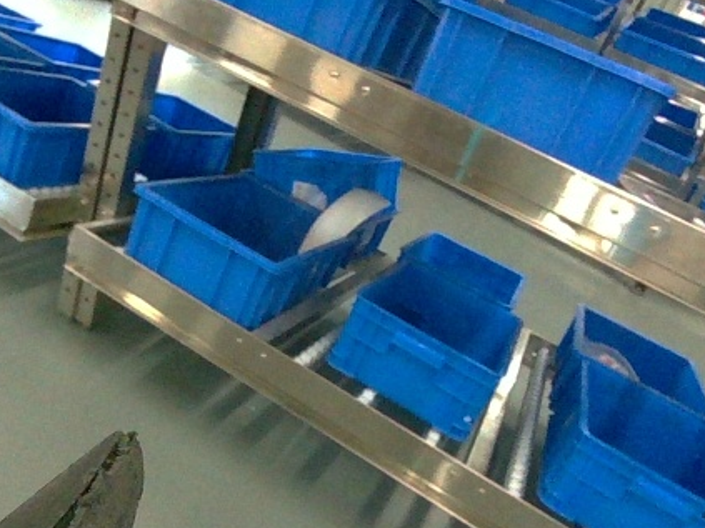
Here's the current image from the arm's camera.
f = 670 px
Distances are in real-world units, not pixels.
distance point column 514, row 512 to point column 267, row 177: 110 centimetres.
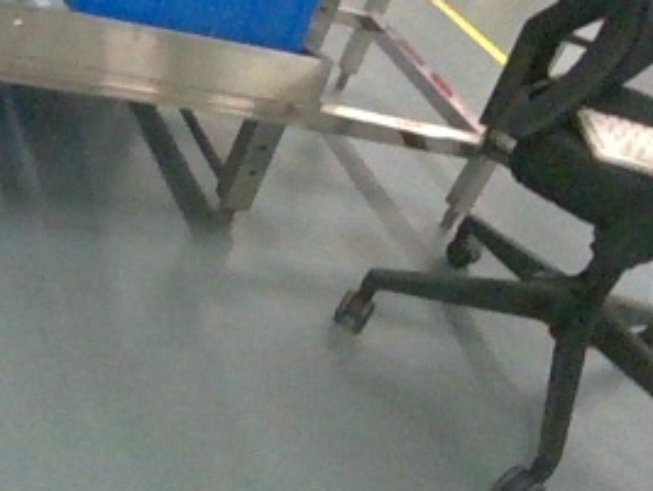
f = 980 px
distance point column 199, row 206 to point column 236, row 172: 9 centimetres.
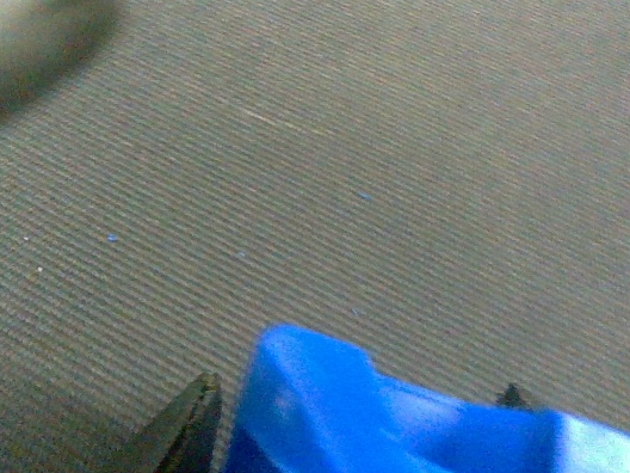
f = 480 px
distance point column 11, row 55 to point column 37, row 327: 9 centimetres.
